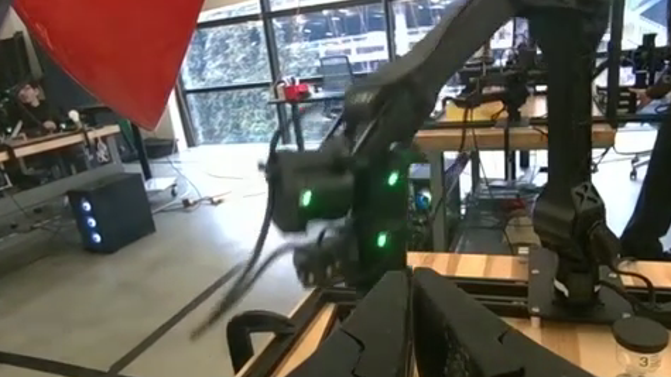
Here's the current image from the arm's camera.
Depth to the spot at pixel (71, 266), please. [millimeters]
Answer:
The spot at pixel (71, 266) has a depth from the camera of 3305 mm.
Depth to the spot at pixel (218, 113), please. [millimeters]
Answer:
The spot at pixel (218, 113) has a depth from the camera of 5701 mm.
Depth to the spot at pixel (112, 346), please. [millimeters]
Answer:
The spot at pixel (112, 346) has a depth from the camera of 2241 mm.
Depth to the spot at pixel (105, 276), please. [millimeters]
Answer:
The spot at pixel (105, 276) has a depth from the camera of 3070 mm.
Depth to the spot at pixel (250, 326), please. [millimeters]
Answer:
The spot at pixel (250, 326) has a depth from the camera of 625 mm.
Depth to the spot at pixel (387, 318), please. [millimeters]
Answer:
The spot at pixel (387, 318) has a depth from the camera of 76 mm.
